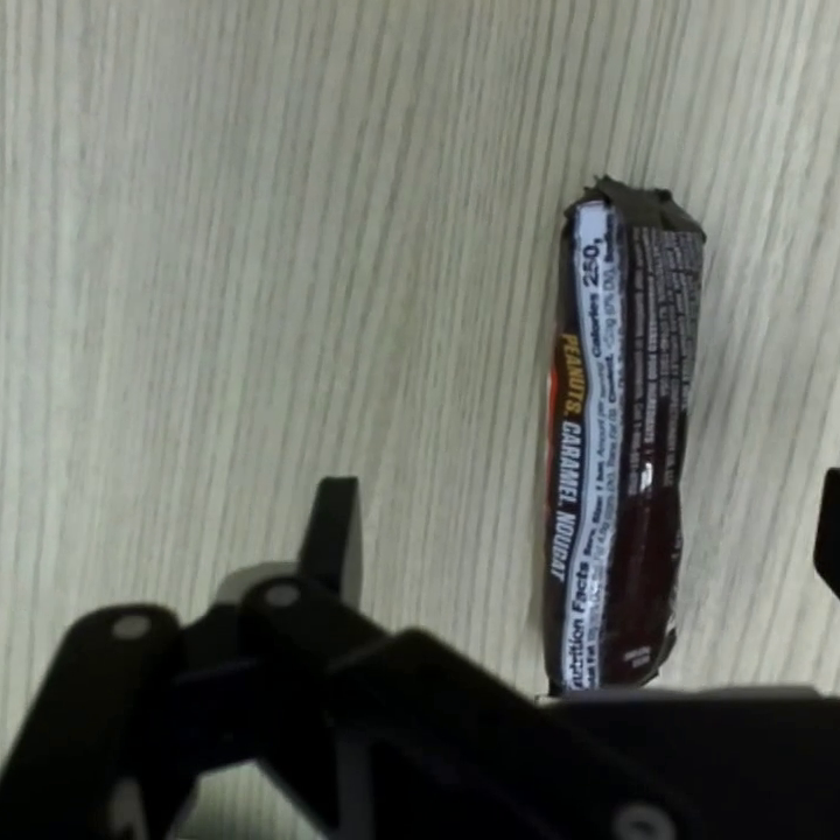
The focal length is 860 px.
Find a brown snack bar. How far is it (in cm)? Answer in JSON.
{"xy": [632, 237], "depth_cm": 17.7}
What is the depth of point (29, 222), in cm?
22.3
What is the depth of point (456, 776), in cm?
8.1
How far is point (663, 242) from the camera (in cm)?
18.3
